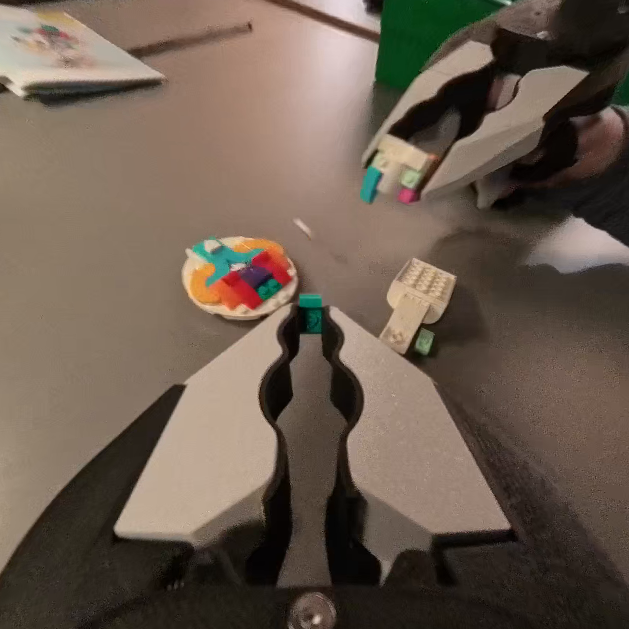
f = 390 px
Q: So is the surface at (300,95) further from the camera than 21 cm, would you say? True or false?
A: true
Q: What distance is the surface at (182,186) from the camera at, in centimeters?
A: Maybe 29.7 cm.
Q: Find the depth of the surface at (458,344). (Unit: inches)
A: The camera is 9.1 in from the surface at (458,344).
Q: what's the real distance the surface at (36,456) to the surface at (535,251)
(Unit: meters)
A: My estimate is 0.338 m.
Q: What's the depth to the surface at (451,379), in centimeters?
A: Looks like 21.3 cm.
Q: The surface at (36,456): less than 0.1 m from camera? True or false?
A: false
